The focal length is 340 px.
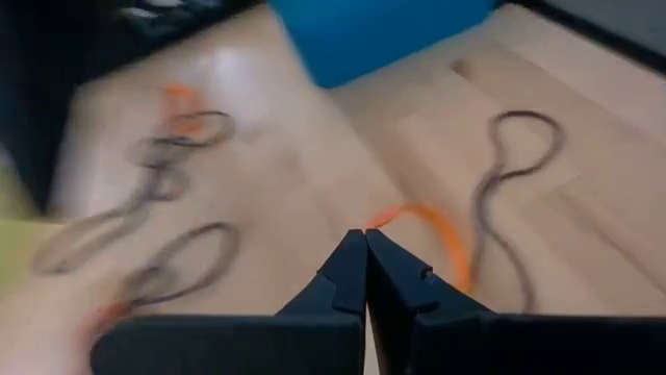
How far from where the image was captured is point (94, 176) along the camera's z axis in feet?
0.97

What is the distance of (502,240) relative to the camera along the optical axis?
178 mm

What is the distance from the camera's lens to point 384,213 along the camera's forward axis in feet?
0.67

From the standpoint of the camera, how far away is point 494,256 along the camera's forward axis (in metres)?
0.17

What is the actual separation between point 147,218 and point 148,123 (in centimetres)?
11.8

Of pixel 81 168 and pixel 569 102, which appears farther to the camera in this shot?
pixel 81 168

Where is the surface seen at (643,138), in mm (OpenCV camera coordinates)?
(176, -30, 191)

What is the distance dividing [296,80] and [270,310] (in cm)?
20.2

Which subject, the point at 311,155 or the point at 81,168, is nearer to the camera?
the point at 311,155

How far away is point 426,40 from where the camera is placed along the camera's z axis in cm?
27.9

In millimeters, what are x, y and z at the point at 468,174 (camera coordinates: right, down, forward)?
(81, -10, 206)

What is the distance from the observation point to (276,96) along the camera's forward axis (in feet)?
0.98

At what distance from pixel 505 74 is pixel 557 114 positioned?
0.05 meters

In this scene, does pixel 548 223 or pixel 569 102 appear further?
pixel 569 102

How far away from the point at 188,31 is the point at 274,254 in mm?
330

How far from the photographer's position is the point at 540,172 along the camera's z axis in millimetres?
195

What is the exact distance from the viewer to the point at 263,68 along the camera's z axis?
1.076 ft
